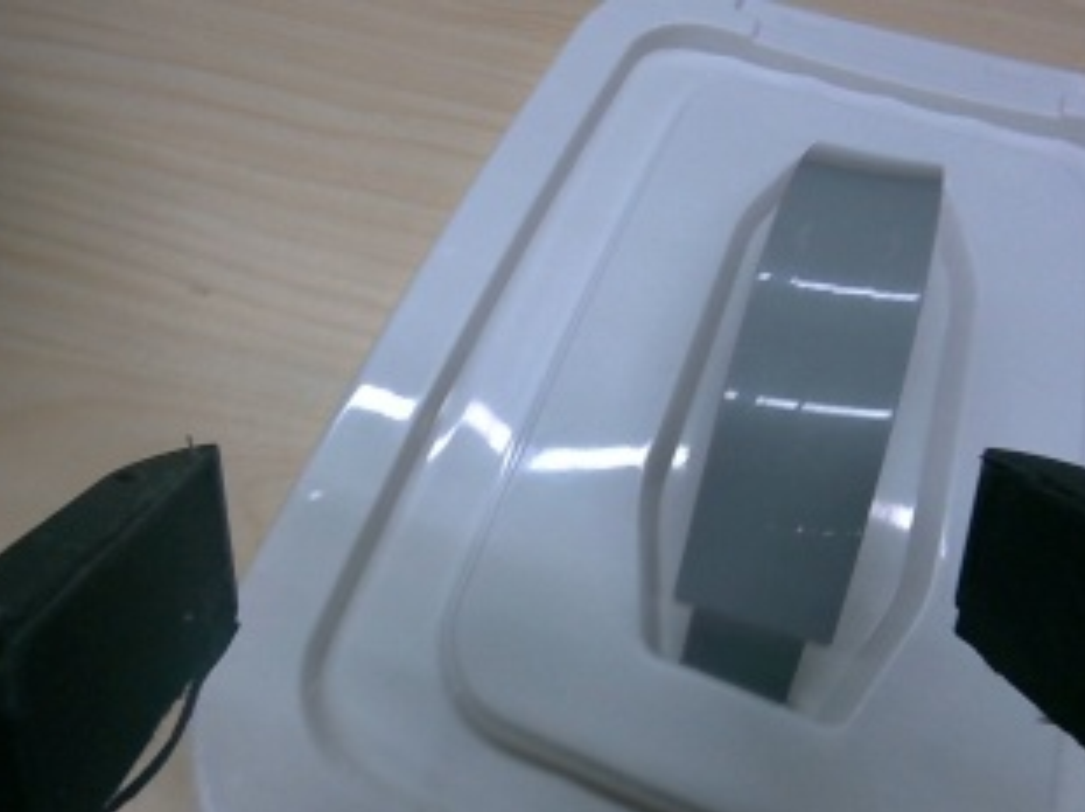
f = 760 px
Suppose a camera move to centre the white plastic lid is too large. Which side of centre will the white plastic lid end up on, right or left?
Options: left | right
left
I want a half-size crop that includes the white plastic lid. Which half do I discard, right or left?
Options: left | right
left
